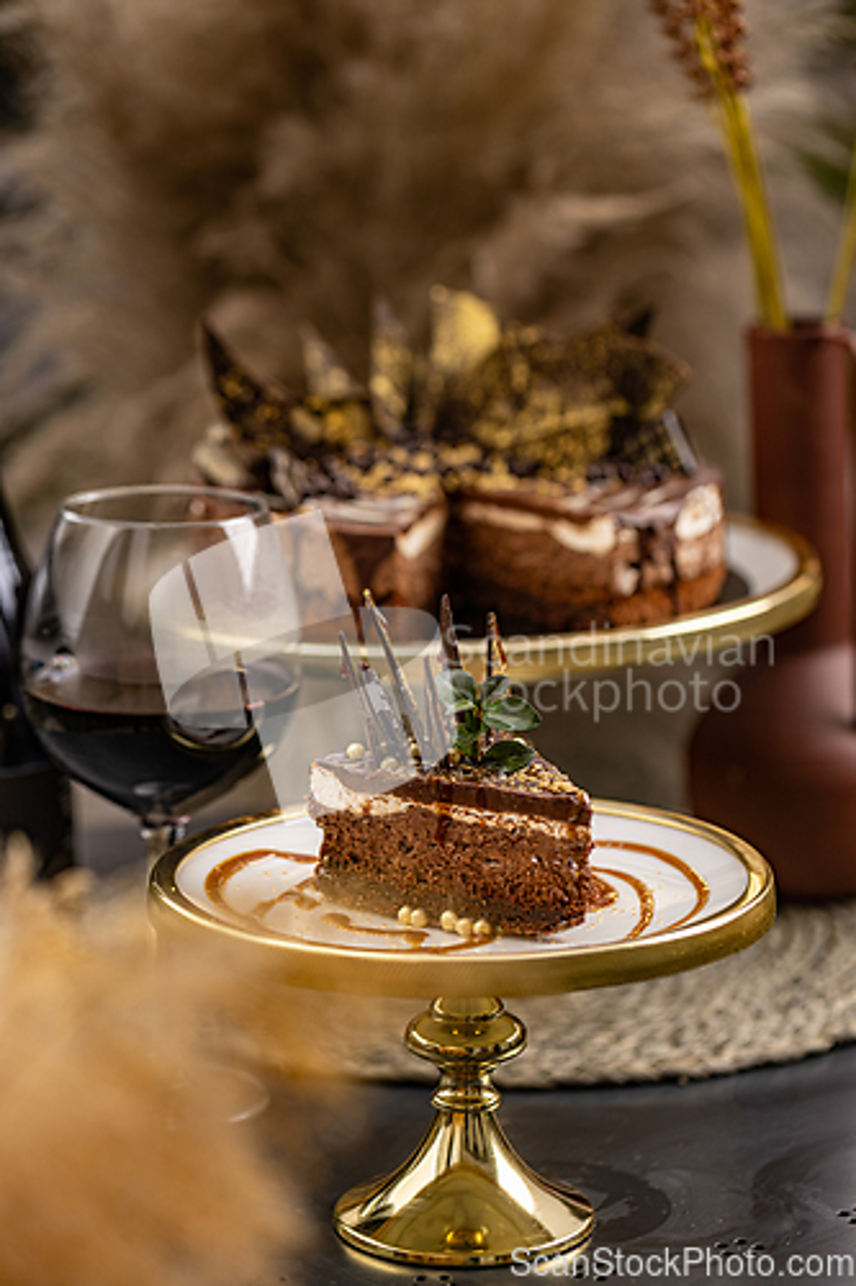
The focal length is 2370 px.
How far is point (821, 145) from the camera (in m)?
1.30
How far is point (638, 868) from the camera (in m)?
0.80
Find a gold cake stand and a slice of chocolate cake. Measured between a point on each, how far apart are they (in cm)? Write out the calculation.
Gold cake stand: pixel (463, 1009), depth ≈ 80.0 cm
Slice of chocolate cake: pixel (453, 811), depth ≈ 77.5 cm
Gap across the image ≈ 6.9 cm
Depth gap = 80.0 − 77.5 = 2.5 cm
Straight-line distance = √(gap across the image² + depth gap²) = √(6.9² + 2.5²) = 7.3 cm
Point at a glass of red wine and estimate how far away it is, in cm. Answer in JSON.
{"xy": [158, 649], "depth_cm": 86.0}
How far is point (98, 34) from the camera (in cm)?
127.4
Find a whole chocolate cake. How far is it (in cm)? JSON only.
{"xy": [489, 469], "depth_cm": 115.4}
